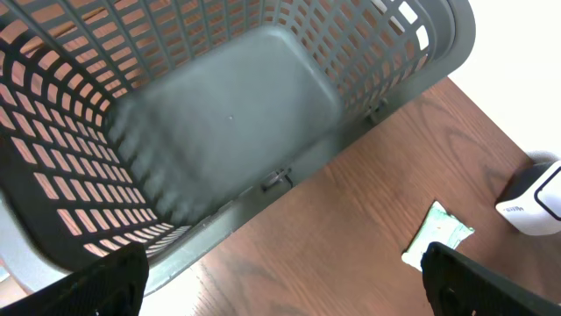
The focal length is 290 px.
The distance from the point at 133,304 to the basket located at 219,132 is 41.7 cm.
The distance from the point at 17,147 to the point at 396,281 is 53.8 cm.
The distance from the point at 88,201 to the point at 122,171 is 15.7 cm.
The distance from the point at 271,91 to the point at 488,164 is 46.1 cm.
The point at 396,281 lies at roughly 48.9 cm from the camera.
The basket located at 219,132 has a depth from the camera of 49.0 cm.
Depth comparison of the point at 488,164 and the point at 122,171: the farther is the point at 488,164.
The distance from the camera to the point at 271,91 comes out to 52.2 cm.
